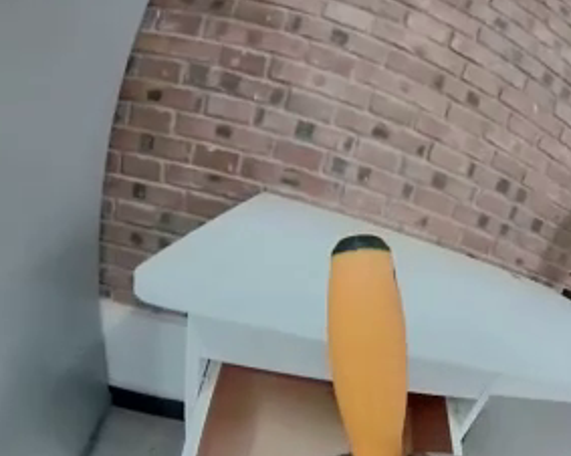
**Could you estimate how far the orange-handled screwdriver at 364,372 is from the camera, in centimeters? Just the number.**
9.1

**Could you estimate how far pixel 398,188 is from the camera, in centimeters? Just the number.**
76.4

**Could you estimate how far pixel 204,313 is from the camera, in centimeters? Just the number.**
19.2

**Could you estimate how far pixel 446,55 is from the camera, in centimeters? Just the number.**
68.9

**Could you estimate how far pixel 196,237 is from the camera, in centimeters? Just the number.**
30.7

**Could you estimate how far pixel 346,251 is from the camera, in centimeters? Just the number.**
10.6

